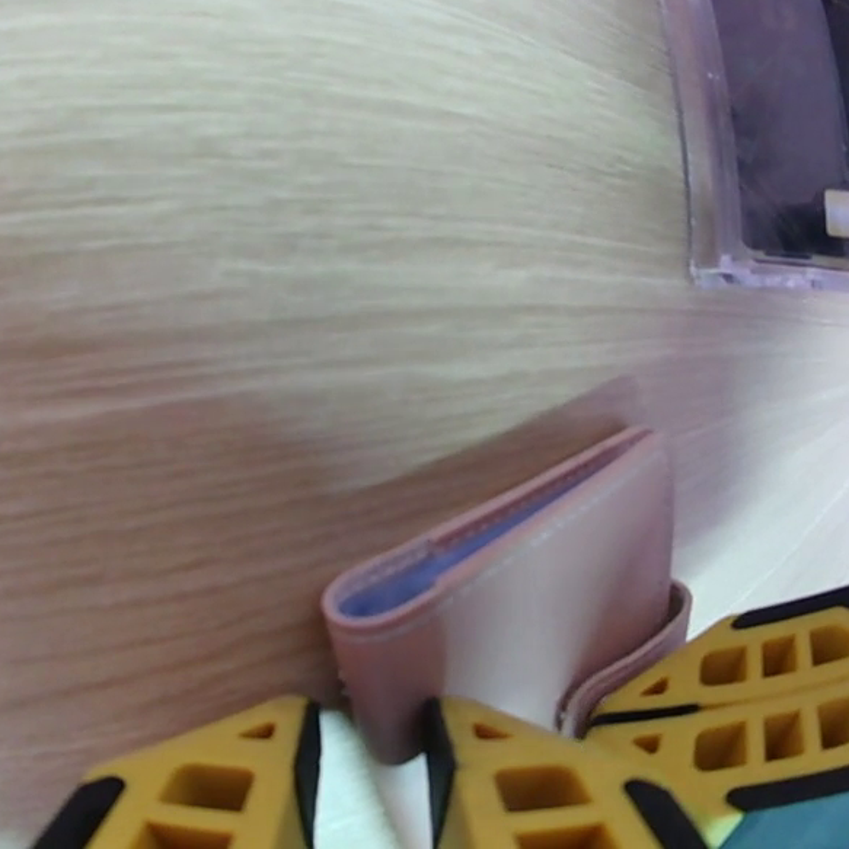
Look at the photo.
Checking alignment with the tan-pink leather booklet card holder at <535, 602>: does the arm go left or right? For the tan-pink leather booklet card holder at <535, 602>, it's right.
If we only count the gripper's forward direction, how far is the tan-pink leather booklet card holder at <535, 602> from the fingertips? It's 1.2 centimeters.
